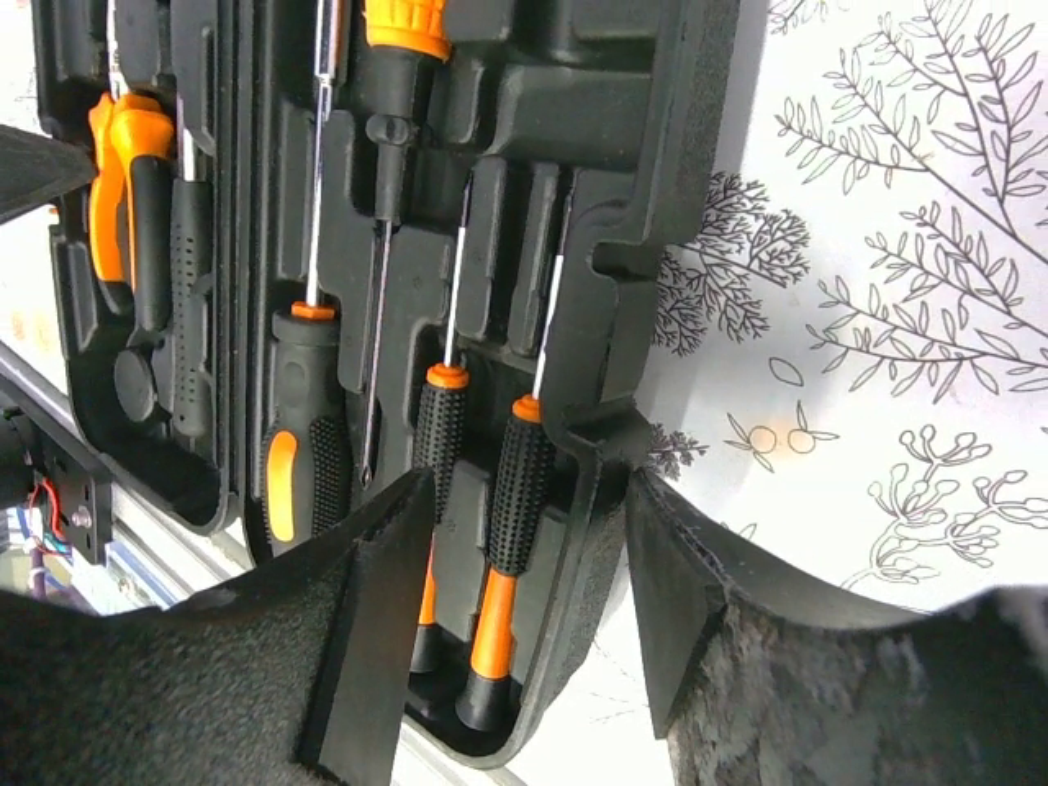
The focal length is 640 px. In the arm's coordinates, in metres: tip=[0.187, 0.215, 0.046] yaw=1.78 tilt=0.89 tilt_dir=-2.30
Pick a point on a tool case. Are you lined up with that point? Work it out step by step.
Tool case: at (587, 99)
Going straight down, the gripper lands at: (533, 477)
Error right in the image: about 0.007 m
Error up in the image: about 0.084 m
Image right, in the arm's axes = (cos(yaw), sin(yaw)) = (cos(1.78), sin(1.78)) = (-0.208, 0.978)
Image up, in the arm's axes = (-sin(yaw), cos(yaw)) = (-0.978, -0.208)
Move = error right * image right + error up * image up = 0.007 * (-0.208, 0.978) + 0.084 * (-0.978, -0.208) = (-0.084, -0.011) m
Target = tip + move = (0.187, 0.215) + (-0.084, -0.011) = (0.103, 0.204) m
Length of the move = sqrt((-0.084)^2 + (-0.011)^2) = 0.085 m
Lined up (within 0.02 m)? 0.085 >= 0.02, so no
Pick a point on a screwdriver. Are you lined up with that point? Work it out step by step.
Screwdriver: at (307, 454)
Going straight down, the gripper lands at: (533, 477)
Error right in the image: about -0.088 m
Error up in the image: about -0.009 m, ignoring height (the point only appears above the landing spot because of the viewpoint)
Image right, in the arm's axes = (cos(yaw), sin(yaw)) = (cos(1.78), sin(1.78)) = (-0.208, 0.978)
Image up, in the arm's axes = (-sin(yaw), cos(yaw)) = (-0.978, -0.208)
Move = error right * image right + error up * image up = -0.088 * (-0.208, 0.978) + (-0.009) * (-0.978, -0.208) = (0.027, -0.084) m
Target = tip + move = (0.187, 0.215) + (0.027, -0.084) = (0.214, 0.131) m
Length of the move = sqrt(0.027^2 + (-0.084)^2) = 0.088 m
Lined up (within 0.02 m)? 0.088 >= 0.02, so no
